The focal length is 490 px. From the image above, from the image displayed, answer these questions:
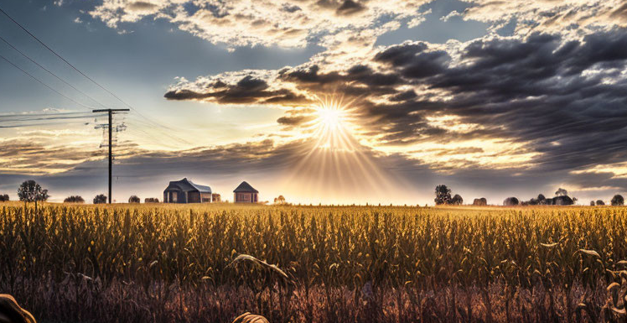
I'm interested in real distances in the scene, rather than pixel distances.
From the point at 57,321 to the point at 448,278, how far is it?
6206 millimetres

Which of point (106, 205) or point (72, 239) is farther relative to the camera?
point (106, 205)

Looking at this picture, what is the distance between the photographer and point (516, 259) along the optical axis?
342 inches

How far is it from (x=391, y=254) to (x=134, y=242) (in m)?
4.97

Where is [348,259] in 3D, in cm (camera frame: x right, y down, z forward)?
(62, 172, 846)

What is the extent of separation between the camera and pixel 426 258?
834cm

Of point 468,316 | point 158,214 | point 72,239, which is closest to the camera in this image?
point 468,316

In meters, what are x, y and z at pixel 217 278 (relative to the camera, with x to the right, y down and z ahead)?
(-1.66, 2.06, 8.70)

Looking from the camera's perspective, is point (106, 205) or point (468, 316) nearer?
point (468, 316)

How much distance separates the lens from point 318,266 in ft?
27.7

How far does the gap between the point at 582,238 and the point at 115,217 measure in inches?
415

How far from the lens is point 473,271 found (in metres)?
8.49

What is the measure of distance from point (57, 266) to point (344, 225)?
578 centimetres

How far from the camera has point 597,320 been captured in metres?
5.67

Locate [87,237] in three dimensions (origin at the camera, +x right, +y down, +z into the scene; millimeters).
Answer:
(-4243, 1454, 9645)

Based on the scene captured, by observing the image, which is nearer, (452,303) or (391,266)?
(452,303)

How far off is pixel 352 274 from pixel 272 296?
199 cm

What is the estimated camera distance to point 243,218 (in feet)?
56.2

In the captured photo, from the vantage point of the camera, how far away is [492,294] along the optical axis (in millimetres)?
7145

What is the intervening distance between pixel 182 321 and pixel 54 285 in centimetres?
298

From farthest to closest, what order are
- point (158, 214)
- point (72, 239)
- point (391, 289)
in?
point (158, 214), point (72, 239), point (391, 289)

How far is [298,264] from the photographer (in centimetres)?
813

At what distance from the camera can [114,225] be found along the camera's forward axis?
11.2 m
